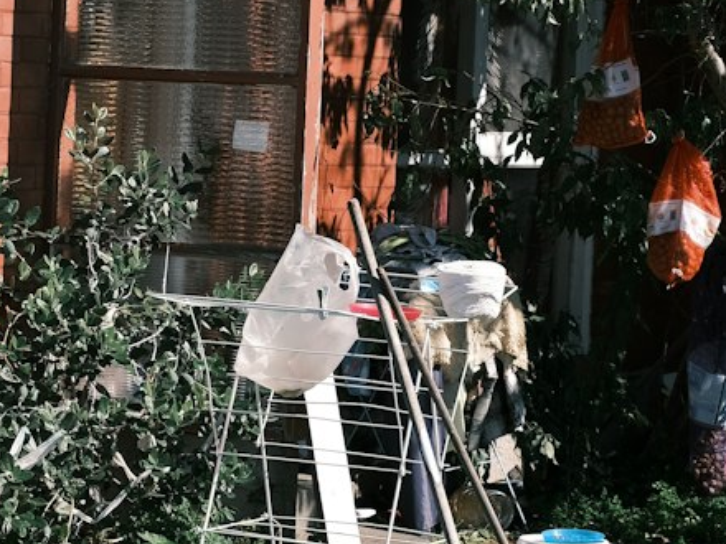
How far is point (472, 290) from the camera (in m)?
9.00
